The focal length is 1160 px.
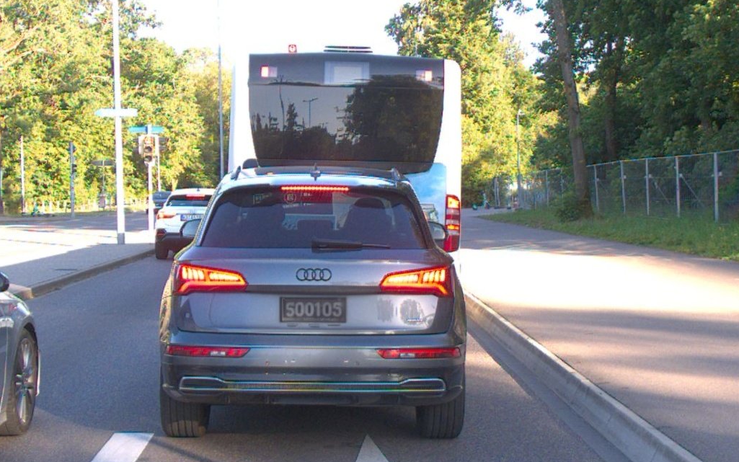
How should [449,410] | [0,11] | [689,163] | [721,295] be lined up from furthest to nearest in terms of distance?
1. [0,11]
2. [689,163]
3. [721,295]
4. [449,410]

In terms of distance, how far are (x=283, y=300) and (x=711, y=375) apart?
352 centimetres

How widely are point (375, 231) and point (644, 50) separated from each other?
34.0 meters

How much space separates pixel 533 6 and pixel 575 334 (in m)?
34.7

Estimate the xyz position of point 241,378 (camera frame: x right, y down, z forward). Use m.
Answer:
(-0.71, 0.78, 6.55)

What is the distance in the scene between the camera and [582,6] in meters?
43.8

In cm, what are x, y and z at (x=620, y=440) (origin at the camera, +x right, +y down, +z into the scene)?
(154, 123, 724)

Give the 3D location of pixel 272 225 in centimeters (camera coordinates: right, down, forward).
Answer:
(-56, -3, 671)

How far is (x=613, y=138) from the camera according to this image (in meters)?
52.5

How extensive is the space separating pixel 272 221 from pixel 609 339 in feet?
15.7

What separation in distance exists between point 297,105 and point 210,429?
593 centimetres

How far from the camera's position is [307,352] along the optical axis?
254 inches

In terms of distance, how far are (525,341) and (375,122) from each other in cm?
283

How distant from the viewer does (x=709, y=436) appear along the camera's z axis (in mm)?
6523

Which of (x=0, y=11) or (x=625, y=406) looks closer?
(x=625, y=406)

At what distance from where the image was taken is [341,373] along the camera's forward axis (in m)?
6.50

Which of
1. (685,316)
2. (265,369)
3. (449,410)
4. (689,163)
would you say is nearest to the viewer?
(265,369)

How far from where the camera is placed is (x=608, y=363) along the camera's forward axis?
9.24 m

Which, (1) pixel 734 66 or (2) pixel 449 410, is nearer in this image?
(2) pixel 449 410

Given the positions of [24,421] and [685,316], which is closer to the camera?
[24,421]

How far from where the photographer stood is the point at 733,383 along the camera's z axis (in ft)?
26.5

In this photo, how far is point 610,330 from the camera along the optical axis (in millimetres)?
11197

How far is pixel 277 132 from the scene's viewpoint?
12190mm
